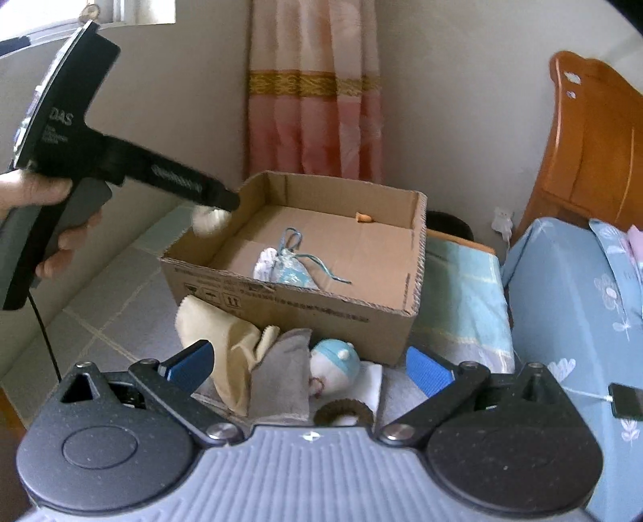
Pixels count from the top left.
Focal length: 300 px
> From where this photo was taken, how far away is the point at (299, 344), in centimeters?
25.2 cm
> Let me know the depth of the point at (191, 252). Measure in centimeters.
33.2 cm
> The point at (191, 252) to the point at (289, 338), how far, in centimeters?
16.3 cm
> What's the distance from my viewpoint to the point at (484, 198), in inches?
40.2 in
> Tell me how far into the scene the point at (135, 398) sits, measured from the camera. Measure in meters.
0.075 m
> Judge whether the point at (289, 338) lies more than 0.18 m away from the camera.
Yes
